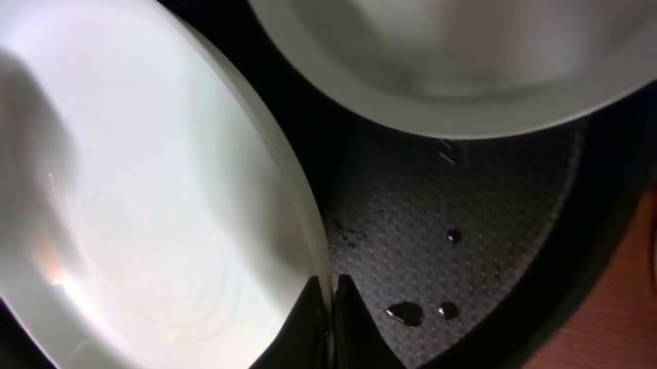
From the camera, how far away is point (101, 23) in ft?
0.396

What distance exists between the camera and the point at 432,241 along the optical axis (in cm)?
15.8

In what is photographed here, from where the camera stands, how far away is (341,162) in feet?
0.504

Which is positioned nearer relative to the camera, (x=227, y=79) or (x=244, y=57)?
(x=227, y=79)

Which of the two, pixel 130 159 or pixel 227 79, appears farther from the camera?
pixel 130 159

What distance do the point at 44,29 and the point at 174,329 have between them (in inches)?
5.25

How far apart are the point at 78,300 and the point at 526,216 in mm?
219

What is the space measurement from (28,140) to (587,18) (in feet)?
0.798

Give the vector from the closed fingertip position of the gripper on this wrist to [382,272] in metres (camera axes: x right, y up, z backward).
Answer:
(0.028, -0.008, -0.067)

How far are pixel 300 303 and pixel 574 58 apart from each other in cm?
13.9

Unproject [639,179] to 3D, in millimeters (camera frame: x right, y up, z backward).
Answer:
(127, 1, -134)

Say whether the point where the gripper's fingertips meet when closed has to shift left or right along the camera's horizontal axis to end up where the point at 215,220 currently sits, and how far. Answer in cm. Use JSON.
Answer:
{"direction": "left", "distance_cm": 4.3}

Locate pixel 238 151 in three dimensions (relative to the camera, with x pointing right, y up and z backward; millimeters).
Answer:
(-31, 12, -120)

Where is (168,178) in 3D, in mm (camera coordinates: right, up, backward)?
(-63, 2, -133)

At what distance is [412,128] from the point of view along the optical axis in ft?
0.465

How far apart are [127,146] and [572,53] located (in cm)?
18.1

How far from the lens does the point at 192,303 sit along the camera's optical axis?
142mm

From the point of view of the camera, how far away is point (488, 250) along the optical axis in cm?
15.7

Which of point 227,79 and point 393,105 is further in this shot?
point 393,105

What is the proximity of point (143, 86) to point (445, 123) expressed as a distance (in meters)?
0.122

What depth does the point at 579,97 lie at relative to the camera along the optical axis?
0.127 m

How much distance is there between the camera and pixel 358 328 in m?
0.064

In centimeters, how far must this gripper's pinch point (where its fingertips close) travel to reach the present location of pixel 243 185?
5.3

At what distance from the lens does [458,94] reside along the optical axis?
0.142 metres

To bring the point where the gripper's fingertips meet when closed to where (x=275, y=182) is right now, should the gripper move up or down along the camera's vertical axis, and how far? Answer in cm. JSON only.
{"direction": "up", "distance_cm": 3.5}
